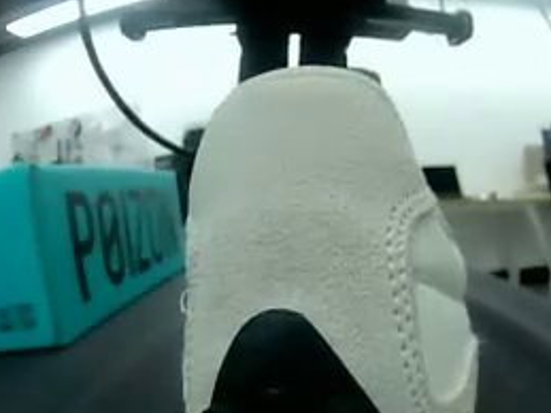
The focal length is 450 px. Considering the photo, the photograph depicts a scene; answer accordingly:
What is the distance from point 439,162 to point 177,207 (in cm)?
275.0

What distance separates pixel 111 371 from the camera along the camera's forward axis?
0.272m

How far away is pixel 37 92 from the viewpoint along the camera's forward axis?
3373mm

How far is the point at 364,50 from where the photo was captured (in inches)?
124.99

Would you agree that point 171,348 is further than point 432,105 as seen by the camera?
No

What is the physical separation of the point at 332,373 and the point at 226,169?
44 millimetres

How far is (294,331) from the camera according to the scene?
3.04 inches

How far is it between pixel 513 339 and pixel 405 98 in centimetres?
314.2

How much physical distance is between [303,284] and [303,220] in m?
0.012

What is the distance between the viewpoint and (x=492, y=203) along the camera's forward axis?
8.368ft

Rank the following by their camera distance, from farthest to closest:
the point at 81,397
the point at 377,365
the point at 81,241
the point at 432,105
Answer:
the point at 432,105, the point at 81,241, the point at 81,397, the point at 377,365

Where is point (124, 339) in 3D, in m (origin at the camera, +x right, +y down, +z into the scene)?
(-0.128, 0.103, 0.347)

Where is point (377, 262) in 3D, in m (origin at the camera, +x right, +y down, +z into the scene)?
(0.018, 0.010, 0.079)

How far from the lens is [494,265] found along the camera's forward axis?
3110 millimetres

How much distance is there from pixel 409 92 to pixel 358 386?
10.927 feet

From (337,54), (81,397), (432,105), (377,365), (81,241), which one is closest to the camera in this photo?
(377,365)

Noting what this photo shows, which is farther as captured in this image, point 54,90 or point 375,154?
point 54,90

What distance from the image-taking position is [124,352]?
0.313m

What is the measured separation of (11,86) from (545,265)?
469.5cm

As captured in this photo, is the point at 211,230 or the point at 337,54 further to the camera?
the point at 337,54

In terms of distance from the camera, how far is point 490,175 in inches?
121.95

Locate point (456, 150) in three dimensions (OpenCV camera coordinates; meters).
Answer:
(1.301, -0.454, 3.115)

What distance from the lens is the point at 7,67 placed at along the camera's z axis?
3.408 metres
